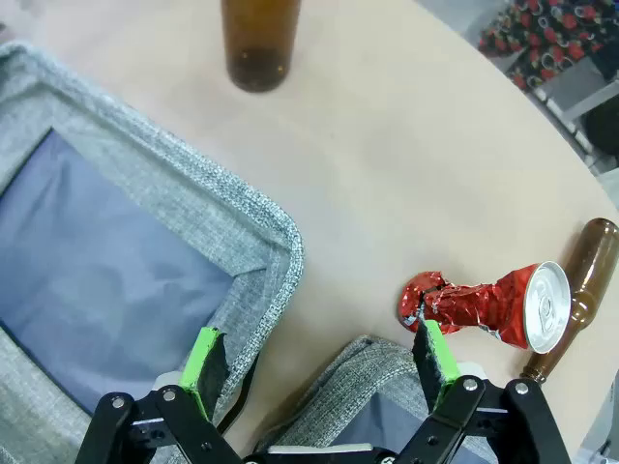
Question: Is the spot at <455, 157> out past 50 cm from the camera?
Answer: No

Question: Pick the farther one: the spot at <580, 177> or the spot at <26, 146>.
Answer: The spot at <580, 177>

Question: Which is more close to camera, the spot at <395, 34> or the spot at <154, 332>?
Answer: The spot at <154, 332>

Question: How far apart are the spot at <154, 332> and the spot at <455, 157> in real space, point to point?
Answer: 29.0 cm

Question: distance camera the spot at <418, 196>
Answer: 28.4 cm

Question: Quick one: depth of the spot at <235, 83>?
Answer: 27.2 cm

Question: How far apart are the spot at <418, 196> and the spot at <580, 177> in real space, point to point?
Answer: 23.4 cm

